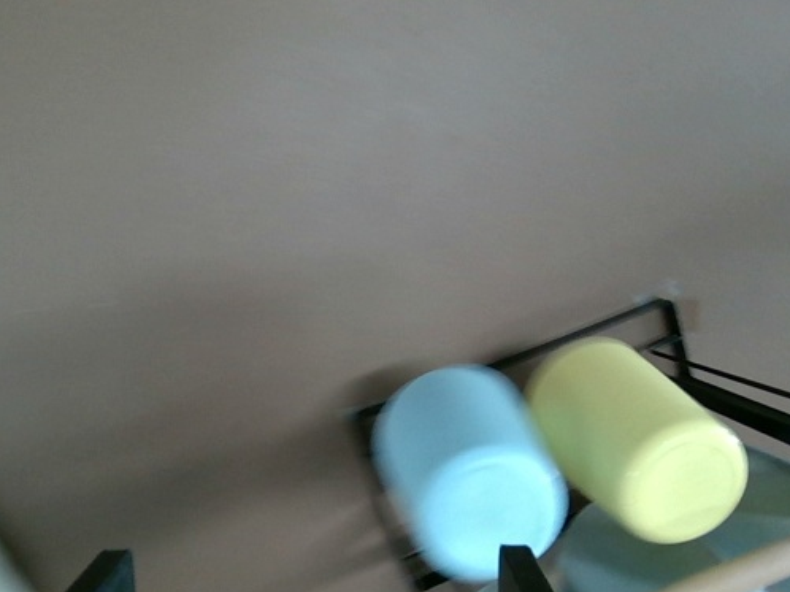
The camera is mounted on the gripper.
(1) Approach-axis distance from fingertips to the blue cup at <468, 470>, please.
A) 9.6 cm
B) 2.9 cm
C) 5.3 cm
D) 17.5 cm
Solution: A)
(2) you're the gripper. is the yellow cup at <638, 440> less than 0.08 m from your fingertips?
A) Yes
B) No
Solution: B)
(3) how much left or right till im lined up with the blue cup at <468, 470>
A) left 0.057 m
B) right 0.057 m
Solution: B)
